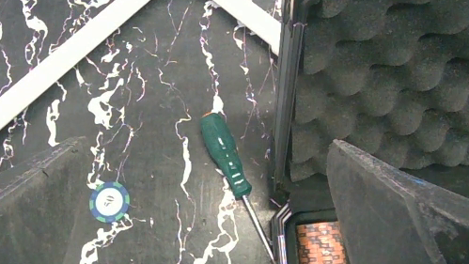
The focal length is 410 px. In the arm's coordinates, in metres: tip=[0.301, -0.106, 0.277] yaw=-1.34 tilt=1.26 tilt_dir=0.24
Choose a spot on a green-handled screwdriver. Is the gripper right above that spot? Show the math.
Green-handled screwdriver: pixel (218, 139)
Going straight down, the gripper lands at: (219, 220)
Error right in the picture ~ 0.000 m
Error up in the picture ~ 0.074 m
Picture right, in the arm's axes = (cos(yaw), sin(yaw)) = (cos(-1.34), sin(-1.34)) = (0.229, -0.973)
Picture up, in the arm's axes = (-sin(yaw), cos(yaw)) = (0.973, 0.229)
Move = error right * picture right + error up * picture up = 0.000 * (0.229, -0.973) + 0.074 * (0.973, 0.229) = (0.072, 0.017) m
New position = tip + move = (0.301, -0.106) + (0.072, 0.017) = (0.373, -0.089) m
Distance to move = sqrt(0.072**2 + 0.017**2) = 0.074 m
Lined up (within 0.02 m)? 0.074 >= 0.02, so no
